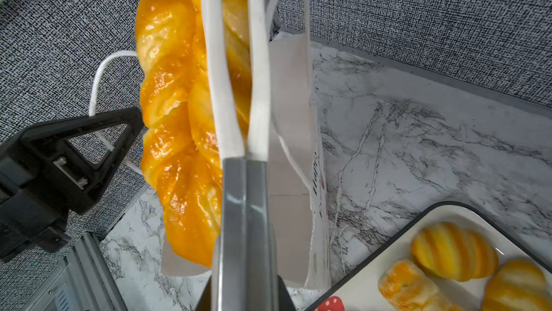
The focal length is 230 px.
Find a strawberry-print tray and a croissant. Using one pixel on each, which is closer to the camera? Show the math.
Strawberry-print tray: pixel (354, 297), depth ~ 34.7 cm
Croissant: pixel (453, 251), depth ~ 29.5 cm
Comparison: 29.5 < 34.7
Closer to the camera: croissant
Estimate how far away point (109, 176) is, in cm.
19.1
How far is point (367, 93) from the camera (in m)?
0.482
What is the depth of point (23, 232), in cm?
14.4
